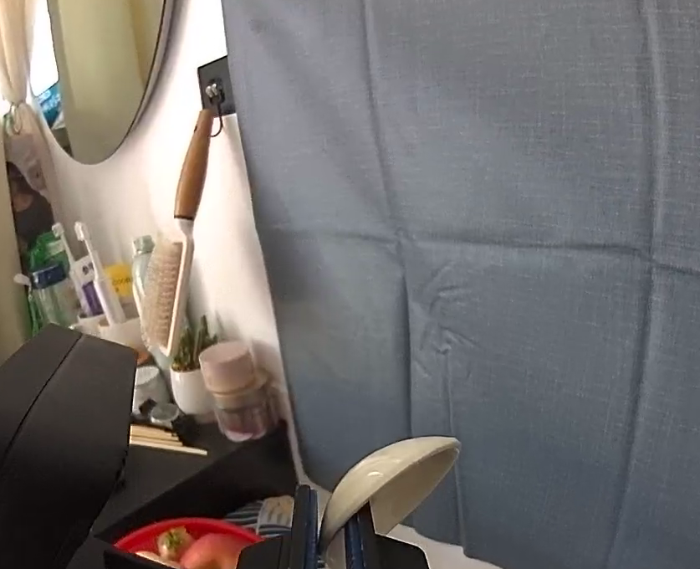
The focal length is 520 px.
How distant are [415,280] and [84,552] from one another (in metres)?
0.31

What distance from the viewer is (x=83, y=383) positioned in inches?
3.38

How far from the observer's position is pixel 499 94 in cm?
30.4

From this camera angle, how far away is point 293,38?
0.41m

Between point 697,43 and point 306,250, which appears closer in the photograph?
point 697,43

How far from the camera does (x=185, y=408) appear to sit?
0.60m

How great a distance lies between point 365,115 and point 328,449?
356 millimetres

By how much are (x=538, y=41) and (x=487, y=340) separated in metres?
0.21

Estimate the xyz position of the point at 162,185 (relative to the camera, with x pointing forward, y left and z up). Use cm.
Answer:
(62.4, 23.6, 13.3)

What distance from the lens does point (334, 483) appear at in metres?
0.56

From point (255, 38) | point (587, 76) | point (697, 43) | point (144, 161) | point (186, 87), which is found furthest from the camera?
point (144, 161)

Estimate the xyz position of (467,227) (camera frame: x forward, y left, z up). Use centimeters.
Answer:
(35.1, -8.1, 4.1)

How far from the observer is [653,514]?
0.29 m

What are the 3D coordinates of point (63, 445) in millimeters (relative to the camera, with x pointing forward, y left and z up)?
(60, 40, -21)

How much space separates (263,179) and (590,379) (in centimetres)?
34.4

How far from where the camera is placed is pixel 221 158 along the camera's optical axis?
53.2 centimetres

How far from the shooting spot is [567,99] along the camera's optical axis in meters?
0.28

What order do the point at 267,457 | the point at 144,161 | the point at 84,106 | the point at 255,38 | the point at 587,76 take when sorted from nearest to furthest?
the point at 587,76
the point at 255,38
the point at 267,457
the point at 144,161
the point at 84,106

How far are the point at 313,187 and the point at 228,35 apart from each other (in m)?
0.19

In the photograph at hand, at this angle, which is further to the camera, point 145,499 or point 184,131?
point 184,131

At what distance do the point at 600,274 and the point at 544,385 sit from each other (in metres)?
0.09

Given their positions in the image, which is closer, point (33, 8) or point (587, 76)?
point (587, 76)

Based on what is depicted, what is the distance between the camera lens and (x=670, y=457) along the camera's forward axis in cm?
27.7
